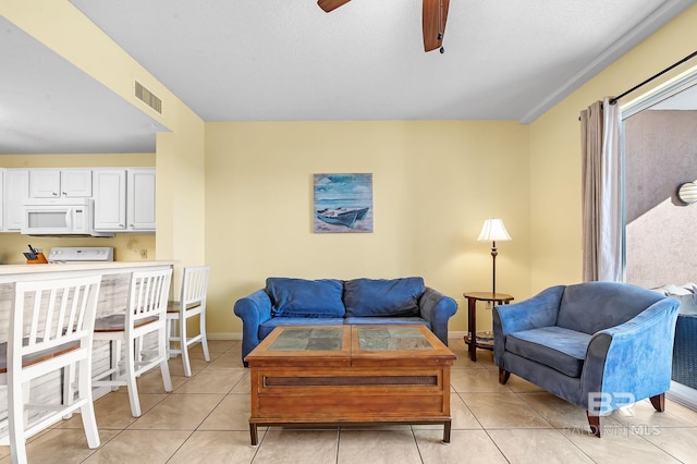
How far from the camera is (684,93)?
8.98 ft

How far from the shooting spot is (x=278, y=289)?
4.09m

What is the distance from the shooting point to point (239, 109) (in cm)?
425

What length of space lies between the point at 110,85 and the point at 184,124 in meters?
1.25

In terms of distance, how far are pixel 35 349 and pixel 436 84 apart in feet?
11.9

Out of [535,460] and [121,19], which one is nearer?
[535,460]

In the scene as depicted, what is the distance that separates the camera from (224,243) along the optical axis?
462 centimetres

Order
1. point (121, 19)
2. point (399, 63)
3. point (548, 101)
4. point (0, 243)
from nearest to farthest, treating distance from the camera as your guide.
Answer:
point (121, 19) → point (399, 63) → point (548, 101) → point (0, 243)

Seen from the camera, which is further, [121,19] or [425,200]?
[425,200]

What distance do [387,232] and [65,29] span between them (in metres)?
3.43

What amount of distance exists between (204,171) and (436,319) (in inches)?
128

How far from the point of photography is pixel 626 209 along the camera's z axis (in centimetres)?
334

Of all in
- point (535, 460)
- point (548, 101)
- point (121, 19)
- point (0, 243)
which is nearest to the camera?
point (535, 460)

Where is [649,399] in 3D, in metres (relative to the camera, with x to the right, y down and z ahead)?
(2.13, 1.18, 2.64)

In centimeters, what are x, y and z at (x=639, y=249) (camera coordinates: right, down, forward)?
(264, 16, 338)

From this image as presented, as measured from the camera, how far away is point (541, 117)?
14.3ft

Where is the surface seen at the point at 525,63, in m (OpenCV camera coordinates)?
(1.55, -1.47, 3.27)

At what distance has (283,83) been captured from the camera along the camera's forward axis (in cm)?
361

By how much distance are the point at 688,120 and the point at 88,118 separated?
5437mm

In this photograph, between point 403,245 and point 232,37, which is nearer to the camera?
point 232,37

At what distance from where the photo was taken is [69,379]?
246 centimetres

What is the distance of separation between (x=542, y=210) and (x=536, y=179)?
1.38ft

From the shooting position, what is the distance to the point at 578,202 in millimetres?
3633
